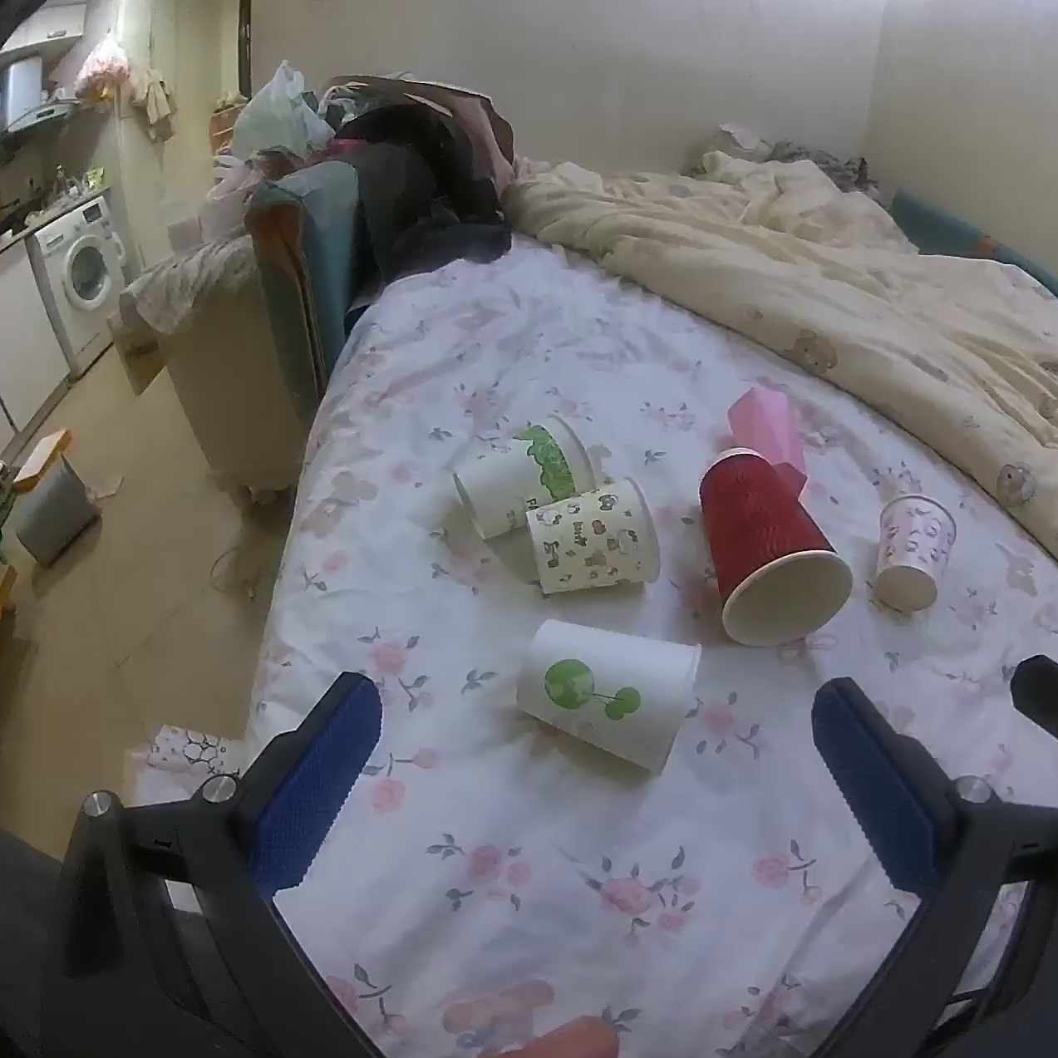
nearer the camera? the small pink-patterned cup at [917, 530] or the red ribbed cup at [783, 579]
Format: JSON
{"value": "red ribbed cup"}
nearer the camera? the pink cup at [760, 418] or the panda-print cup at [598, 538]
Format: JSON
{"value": "panda-print cup"}
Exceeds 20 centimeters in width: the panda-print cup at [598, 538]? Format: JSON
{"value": false}
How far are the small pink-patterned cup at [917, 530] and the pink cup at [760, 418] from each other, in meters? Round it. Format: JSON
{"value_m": 0.17}
